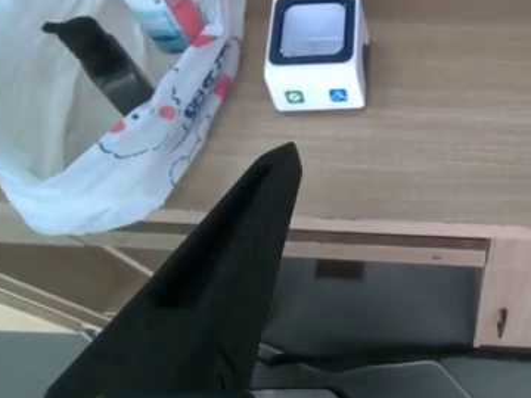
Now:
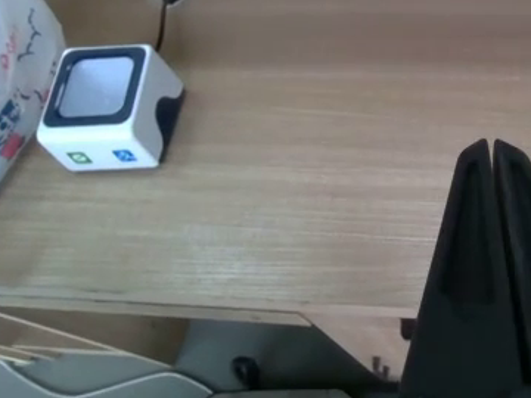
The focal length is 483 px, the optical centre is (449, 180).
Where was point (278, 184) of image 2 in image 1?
[482, 125]
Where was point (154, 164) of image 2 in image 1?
[361, 105]
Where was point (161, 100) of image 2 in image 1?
[363, 46]
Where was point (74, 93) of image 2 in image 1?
[290, 35]
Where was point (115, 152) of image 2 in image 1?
[331, 91]
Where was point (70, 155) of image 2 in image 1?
[286, 94]
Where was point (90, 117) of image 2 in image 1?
[313, 56]
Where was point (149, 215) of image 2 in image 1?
[365, 151]
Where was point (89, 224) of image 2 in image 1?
[307, 159]
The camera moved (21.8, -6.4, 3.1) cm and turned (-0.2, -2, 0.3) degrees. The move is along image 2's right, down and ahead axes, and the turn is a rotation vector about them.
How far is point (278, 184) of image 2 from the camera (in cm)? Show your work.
In image 1: (482, 125)
Lens distortion: small
With the camera's turn undone = (482, 125) rotated by (0.2, 2, -0.3) degrees = (499, 123)
Parallax in x = 499 - 278 = 221 px
Pixels from centre = 499 - 449 = 50 px
Depth = (focal length * move right - pixels from centre * move ahead) / parallax = (483 * 21.8 - 50 * 3.1) / 221 = (10529.4 - 155) / 221 = 10374.4 / 221 = 46.9 cm
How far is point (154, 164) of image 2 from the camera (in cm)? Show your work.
In image 1: (361, 105)
Lens distortion: small
With the camera's turn undone = (361, 105) rotated by (0.2, 2, -0.3) degrees = (378, 104)
Parallax in x = 378 - 154 = 224 px
Pixels from centre = 378 - 449 = -71 px
Depth = (focal length * move right - pixels from centre * move ahead) / parallax = (483 * 21.8 - (-71) * 3.1) / 224 = (10529.4 - (-220.1)) / 224 = 10749.5 / 224 = 48.0 cm
